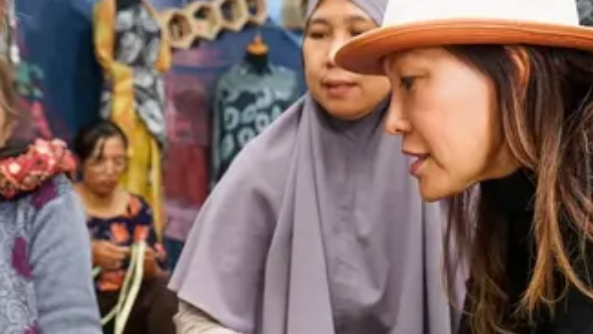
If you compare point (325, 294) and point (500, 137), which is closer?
point (500, 137)

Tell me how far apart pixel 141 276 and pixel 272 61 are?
271cm

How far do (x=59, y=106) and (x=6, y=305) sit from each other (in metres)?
3.10

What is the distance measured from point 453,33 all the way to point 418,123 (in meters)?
0.12

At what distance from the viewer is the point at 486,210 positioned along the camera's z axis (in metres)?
1.60

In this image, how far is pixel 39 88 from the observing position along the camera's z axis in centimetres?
534

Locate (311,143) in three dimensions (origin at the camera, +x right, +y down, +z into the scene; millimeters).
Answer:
(27, -46, 2390)

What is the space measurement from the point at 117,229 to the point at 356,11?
8.11 feet

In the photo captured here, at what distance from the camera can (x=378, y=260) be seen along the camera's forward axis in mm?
2346

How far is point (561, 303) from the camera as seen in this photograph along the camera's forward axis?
1.40 m

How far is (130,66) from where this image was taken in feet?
18.3

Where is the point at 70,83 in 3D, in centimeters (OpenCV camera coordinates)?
(-102, -38, 548)

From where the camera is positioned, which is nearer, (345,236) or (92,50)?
(345,236)

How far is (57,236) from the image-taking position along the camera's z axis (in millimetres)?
2455

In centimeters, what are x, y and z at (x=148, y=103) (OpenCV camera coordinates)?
(-68, -29, 557)

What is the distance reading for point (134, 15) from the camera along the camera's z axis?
5.63 metres

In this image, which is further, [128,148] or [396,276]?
[128,148]

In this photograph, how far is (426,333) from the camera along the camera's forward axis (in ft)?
7.61

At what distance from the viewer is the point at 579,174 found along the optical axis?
136 centimetres

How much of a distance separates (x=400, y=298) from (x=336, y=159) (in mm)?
302

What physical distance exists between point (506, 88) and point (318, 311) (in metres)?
0.94

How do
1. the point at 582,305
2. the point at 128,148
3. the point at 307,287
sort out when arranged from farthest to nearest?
the point at 128,148, the point at 307,287, the point at 582,305

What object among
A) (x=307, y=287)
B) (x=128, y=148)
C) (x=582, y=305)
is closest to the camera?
(x=582, y=305)
